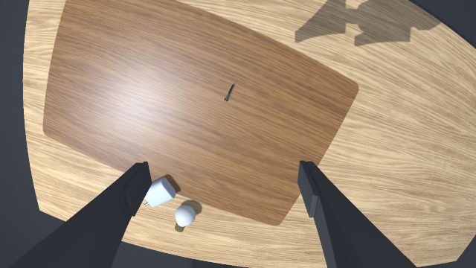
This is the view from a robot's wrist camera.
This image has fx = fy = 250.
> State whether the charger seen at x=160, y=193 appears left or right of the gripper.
For the charger seen at x=160, y=193, it's left.
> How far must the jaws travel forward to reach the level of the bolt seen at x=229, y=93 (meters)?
Estimated 0.24 m.
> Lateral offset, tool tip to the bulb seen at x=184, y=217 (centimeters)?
Maybe 8 cm to the left.
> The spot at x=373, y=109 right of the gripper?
yes
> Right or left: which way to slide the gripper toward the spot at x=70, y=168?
Going by the photo, left.
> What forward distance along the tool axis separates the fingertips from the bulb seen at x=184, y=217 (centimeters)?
20 cm forward.
